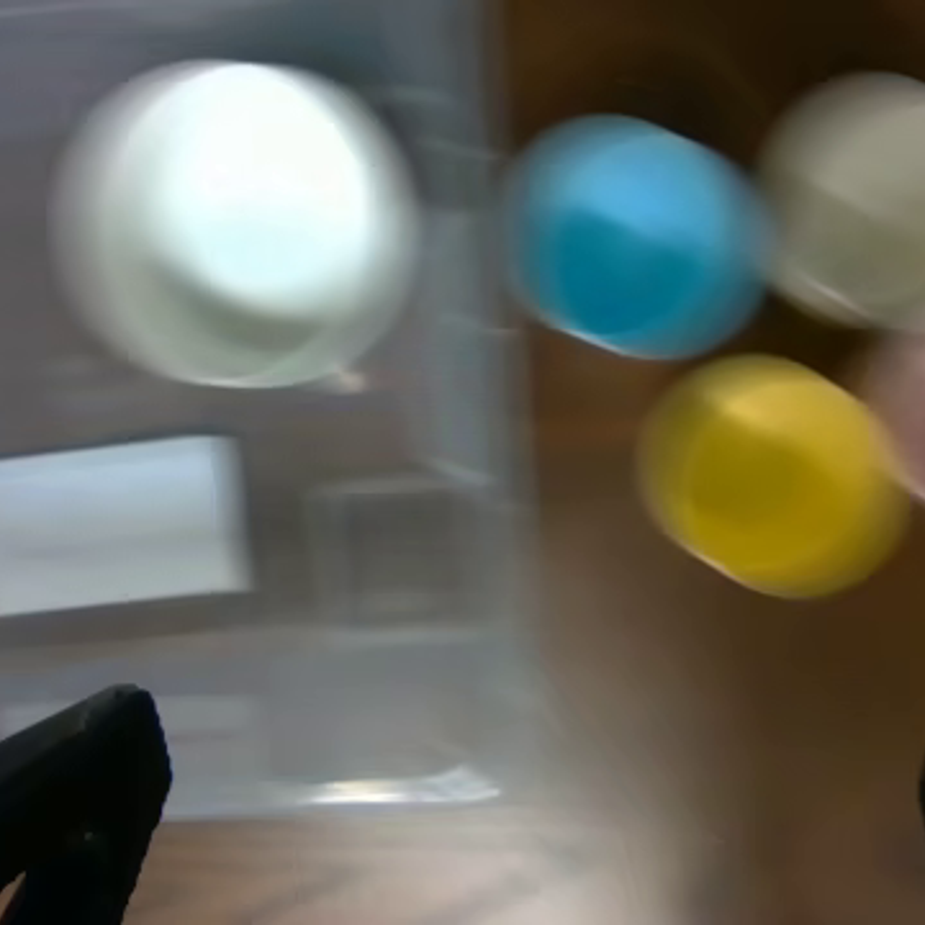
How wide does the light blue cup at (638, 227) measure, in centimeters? 8.8 cm
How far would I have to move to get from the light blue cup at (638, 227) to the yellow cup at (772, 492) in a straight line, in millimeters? 105 mm
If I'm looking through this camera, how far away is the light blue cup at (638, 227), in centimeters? 29.4 cm
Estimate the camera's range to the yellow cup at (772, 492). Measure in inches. 11.7 in
